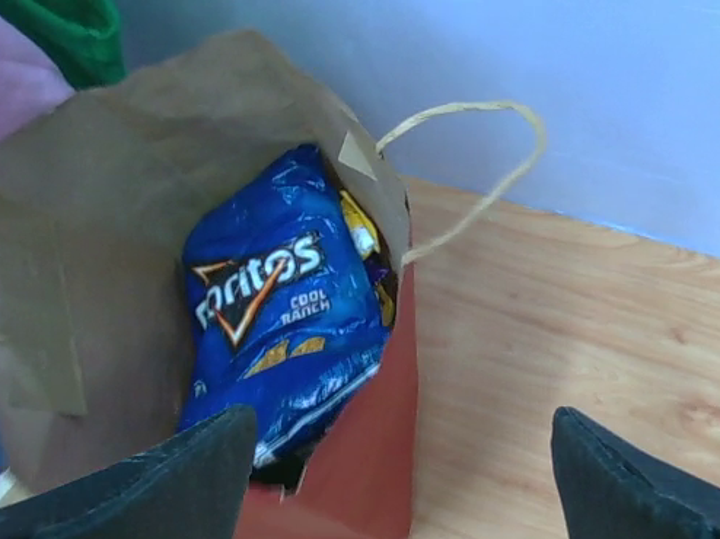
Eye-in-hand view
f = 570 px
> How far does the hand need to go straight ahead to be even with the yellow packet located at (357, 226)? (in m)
0.272 meters.
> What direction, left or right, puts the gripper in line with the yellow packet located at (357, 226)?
Left.
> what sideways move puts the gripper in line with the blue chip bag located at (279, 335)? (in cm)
9.8 centimeters left.
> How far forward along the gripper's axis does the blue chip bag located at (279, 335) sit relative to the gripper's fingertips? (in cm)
18.5 centimeters.
